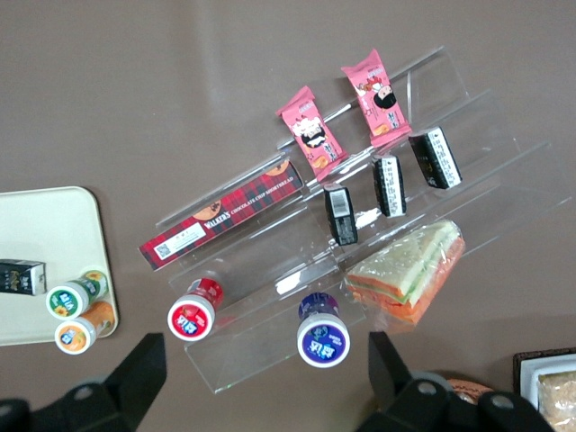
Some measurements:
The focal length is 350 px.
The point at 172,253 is 4.3 inches above the table.
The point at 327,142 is 2.6 inches above the table.
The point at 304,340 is 9.0 inches above the table.
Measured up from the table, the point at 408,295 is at 10.0 inches.
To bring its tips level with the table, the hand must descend 16.5 inches.
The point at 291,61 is 0.0 inches above the table.
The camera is 22.2 inches above the table.
